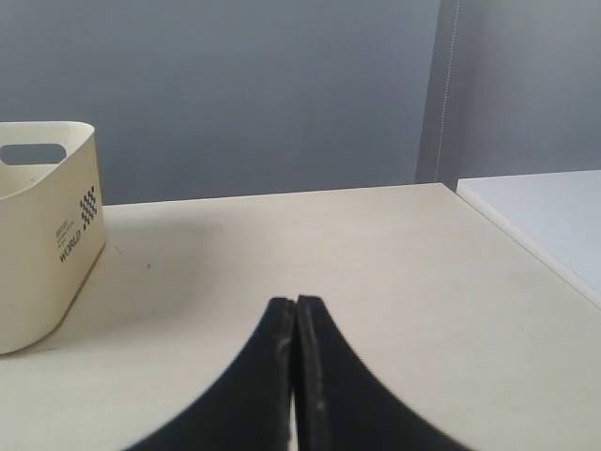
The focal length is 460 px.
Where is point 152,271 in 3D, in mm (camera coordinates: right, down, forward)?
(-164, 72, 520)

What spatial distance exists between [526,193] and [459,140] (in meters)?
0.37

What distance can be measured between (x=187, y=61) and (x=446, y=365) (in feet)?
2.30

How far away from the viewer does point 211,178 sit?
0.97 metres

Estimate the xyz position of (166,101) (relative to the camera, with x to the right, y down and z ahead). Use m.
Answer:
(-0.252, -0.201, 0.885)

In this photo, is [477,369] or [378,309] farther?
[378,309]

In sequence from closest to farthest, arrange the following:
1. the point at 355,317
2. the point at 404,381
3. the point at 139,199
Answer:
1. the point at 404,381
2. the point at 355,317
3. the point at 139,199

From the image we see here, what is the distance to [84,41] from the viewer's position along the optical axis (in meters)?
0.82

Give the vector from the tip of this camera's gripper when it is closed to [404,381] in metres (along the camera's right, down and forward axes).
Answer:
(0.085, 0.108, 0.254)

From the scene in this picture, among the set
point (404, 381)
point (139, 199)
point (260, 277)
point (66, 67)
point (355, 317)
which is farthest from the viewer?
point (139, 199)

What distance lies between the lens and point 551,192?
68.9 cm

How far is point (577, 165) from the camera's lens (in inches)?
41.24

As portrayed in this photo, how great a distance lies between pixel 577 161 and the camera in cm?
104.2

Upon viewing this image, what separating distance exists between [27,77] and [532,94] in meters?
0.98

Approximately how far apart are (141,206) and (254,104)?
34.3cm

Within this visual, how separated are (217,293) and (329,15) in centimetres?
61.0

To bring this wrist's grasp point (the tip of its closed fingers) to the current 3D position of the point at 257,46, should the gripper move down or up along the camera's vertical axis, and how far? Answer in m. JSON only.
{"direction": "up", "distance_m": 0.332}

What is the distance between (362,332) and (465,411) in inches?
4.31

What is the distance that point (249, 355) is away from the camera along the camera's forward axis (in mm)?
86

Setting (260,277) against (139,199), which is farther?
(139,199)

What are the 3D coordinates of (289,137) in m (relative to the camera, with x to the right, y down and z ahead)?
(-0.019, -0.143, 0.960)

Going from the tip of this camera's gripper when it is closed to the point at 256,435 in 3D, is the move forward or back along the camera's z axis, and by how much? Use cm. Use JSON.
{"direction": "back", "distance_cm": 5.9}

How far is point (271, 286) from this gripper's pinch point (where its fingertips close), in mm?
379

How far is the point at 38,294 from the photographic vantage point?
398 millimetres

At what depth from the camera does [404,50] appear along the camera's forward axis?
92.8 cm

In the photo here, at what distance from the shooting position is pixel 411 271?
0.52 m

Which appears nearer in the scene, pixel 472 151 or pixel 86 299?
pixel 86 299
